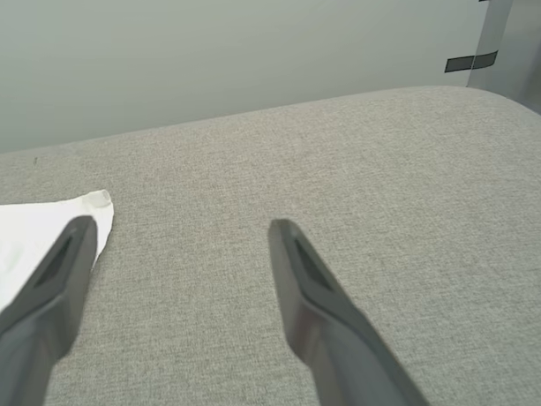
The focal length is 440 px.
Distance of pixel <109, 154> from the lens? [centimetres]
Its depth is about 38 centimetres.
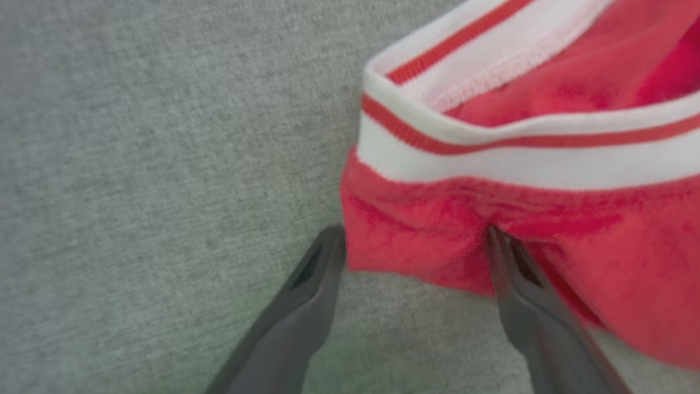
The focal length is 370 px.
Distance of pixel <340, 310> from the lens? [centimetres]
Its depth is about 9 centimetres.
